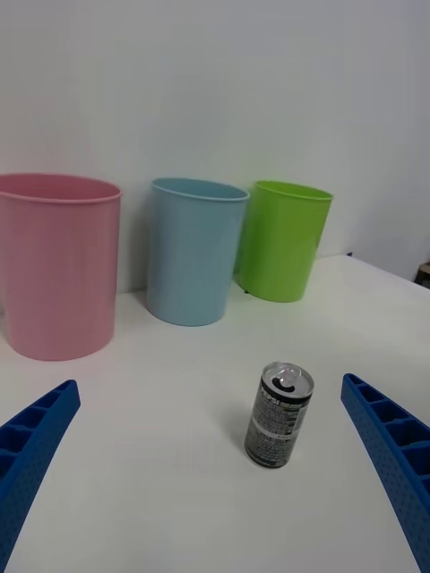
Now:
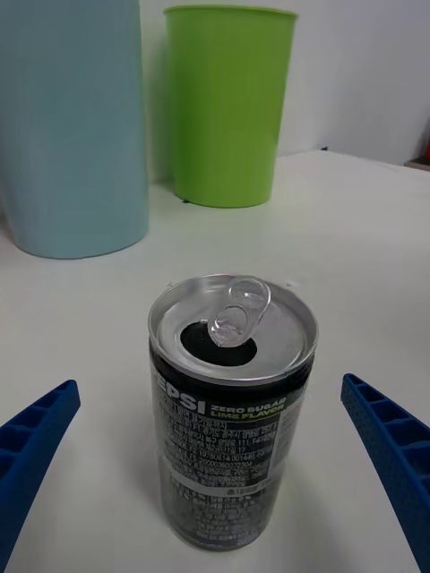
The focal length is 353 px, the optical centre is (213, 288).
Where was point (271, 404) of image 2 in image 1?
[297, 405]
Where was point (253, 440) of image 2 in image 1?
[290, 416]
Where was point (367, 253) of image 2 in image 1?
[360, 348]
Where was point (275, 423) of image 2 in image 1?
[297, 412]
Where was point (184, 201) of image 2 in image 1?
[245, 292]
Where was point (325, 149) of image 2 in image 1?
[350, 254]
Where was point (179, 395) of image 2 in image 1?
[270, 398]
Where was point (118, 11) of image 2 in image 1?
[238, 211]
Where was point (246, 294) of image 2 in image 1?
[292, 370]
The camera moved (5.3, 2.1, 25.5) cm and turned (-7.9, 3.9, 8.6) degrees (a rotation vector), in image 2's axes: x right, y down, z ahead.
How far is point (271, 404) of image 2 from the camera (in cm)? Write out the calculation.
Match in image 1: (297, 405)
Lens distortion: small
With the camera's turn undone = (297, 405) rotated by (7.9, -3.9, -8.6) degrees = (282, 341)
Disparity in y = 341 - 404 = -63 px
Pixels from centre = 341 - 288 = 53 px
Depth = (focal length × move down - pixels from centre × move ahead) / disparity = (353 × 2.1 - 53 × 25.5) / (-63) = (741.3 - 1351.5) / (-63) = -610.2 / (-63) = 9.7 cm
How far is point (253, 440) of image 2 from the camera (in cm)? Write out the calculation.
Match in image 1: (290, 416)
Lens distortion: small
With the camera's turn undone = (290, 416) rotated by (7.9, -3.9, -8.6) degrees = (277, 352)
Disparity in y = 352 - 440 = -88 px
Pixels from centre = 352 - 288 = 64 px
Depth = (focal length × move down - pixels from centre × move ahead) / disparity = (353 × 2.1 - 64 × 25.5) / (-88) = (741.3 - 1632) / (-88) = -890.7 / (-88) = 10.1 cm
